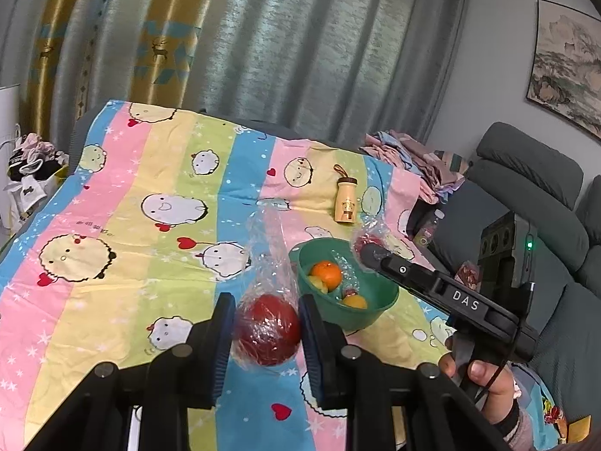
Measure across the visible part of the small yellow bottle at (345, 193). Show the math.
Actual size ≈ 15.2 cm
Edges: (344, 224), (346, 175)
Size in the image = √((346 − 344)² + (224 − 175)²) = 49 px
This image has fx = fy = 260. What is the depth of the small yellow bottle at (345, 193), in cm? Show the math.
Depth = focal length × actual size ÷ size in the image = 260 × 15.2 ÷ 49 = 80.7 cm
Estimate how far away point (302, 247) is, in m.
0.50
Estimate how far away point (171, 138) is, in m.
0.67
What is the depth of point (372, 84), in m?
1.15
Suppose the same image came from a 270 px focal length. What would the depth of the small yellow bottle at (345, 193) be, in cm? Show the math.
Depth = focal length × actual size ÷ size in the image = 270 × 15.2 ÷ 49 = 83.8 cm
